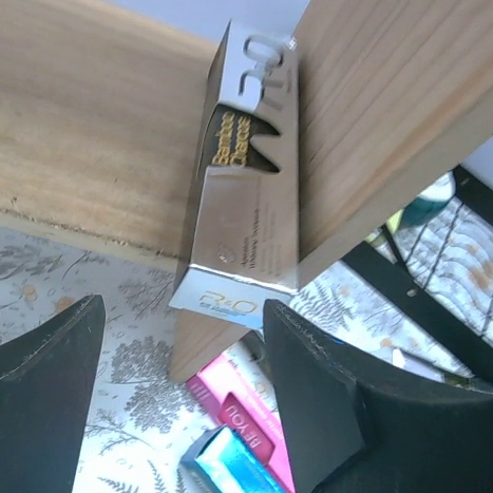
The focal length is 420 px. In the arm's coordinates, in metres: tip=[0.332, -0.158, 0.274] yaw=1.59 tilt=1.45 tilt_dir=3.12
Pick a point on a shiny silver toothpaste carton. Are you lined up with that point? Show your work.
Shiny silver toothpaste carton: pixel (240, 259)
Where the gripper would land, going straight down: (154, 345)
Gap right in the image: about 0.020 m
Gap up in the image: about 0.020 m
Image right, in the arm's axes = (cos(yaw), sin(yaw)) = (cos(1.59), sin(1.59)) = (-0.019, 1.000)
Image up, in the arm's axes = (-sin(yaw), cos(yaw)) = (-1.000, -0.019)
Move = gap right * image right + gap up * image up = 0.020 * (-0.019, 1.000) + 0.020 * (-1.000, -0.019) = (-0.020, 0.020) m
Target = tip + move = (0.332, -0.158) + (-0.020, 0.020) = (0.312, -0.138) m
Length of the move = sqrt((-0.020)^2 + 0.020^2) = 0.028 m
Lined up (within 0.02 m)? 0.028 >= 0.02, so no
